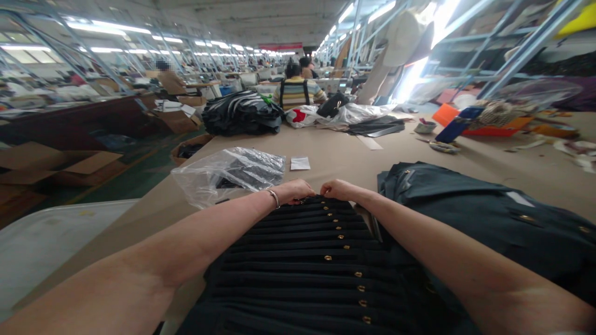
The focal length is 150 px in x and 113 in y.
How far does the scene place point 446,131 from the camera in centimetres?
68.8

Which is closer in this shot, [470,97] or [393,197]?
[393,197]

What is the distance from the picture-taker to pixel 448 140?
2.300 feet

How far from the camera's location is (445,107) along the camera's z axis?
872mm

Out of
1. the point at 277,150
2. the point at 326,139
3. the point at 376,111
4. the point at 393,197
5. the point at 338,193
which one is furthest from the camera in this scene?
the point at 376,111

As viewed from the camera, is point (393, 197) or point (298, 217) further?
point (393, 197)

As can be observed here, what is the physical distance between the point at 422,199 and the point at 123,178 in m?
3.084

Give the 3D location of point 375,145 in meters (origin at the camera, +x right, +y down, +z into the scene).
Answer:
(0.365, -0.152, 0.702)

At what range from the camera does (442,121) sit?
3.022 ft

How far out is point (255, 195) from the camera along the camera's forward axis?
259 millimetres

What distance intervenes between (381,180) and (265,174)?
38.2cm

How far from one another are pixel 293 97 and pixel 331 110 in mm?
793

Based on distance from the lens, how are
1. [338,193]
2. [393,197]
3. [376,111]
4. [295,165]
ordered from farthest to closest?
[376,111], [295,165], [393,197], [338,193]

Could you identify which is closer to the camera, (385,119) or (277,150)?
(277,150)

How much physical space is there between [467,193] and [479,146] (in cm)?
61.0

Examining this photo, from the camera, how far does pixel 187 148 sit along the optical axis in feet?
3.646

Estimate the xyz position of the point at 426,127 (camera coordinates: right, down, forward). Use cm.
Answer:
(67.4, -29.8, 77.6)

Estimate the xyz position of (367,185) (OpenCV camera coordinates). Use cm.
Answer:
(22.7, 7.1, 48.8)

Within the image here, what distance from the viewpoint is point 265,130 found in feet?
2.708

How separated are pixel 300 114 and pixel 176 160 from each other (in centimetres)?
90.3

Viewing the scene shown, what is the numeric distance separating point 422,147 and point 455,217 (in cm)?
52.7

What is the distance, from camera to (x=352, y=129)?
2.729 ft

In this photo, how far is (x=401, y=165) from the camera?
0.481 meters
